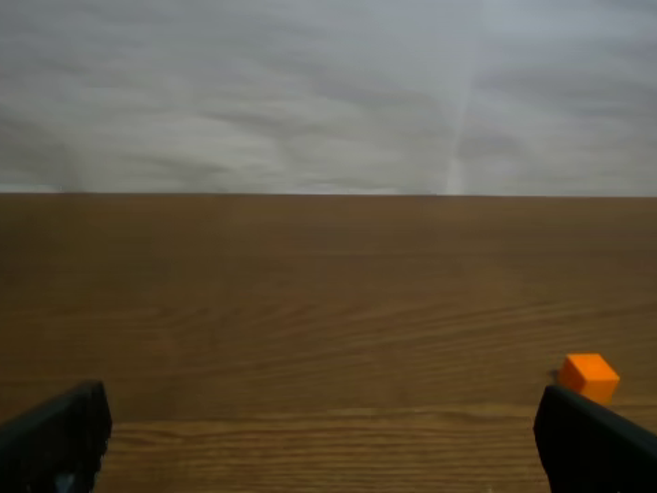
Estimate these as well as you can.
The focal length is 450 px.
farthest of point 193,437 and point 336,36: Point 336,36
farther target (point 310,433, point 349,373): Point 349,373
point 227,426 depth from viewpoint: 29 centimeters
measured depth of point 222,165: 61 centimeters
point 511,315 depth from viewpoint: 42 centimeters
